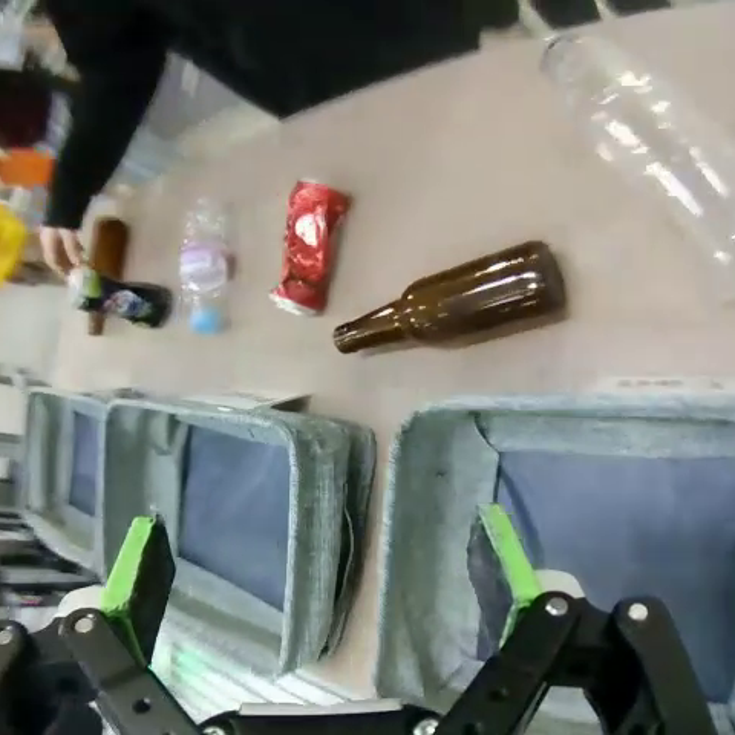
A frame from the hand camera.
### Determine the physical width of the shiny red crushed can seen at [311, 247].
0.052 meters

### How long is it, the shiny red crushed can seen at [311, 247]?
0.125 meters

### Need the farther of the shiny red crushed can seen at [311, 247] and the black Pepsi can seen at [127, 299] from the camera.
the black Pepsi can

